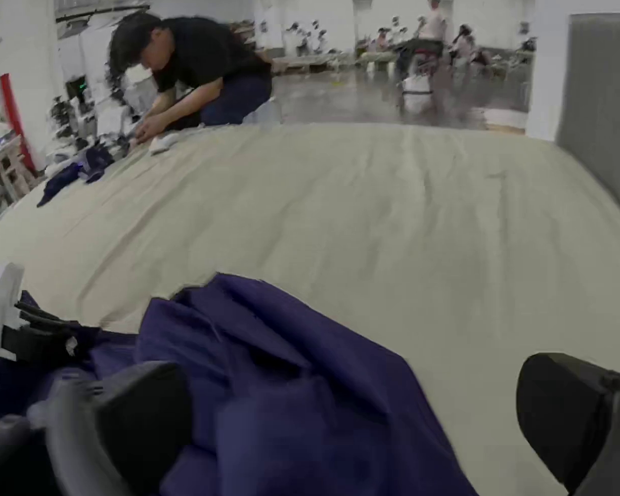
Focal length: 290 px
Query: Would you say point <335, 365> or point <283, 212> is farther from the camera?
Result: point <283, 212>
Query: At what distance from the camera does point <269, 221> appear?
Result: 43.0 centimeters
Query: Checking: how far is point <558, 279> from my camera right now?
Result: 24.7 centimeters
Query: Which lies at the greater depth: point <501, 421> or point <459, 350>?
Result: point <459, 350>
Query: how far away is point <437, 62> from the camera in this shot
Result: 223.3 centimeters
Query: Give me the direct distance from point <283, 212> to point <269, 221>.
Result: 3.0 centimeters
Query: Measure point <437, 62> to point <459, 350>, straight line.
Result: 297.6 centimeters
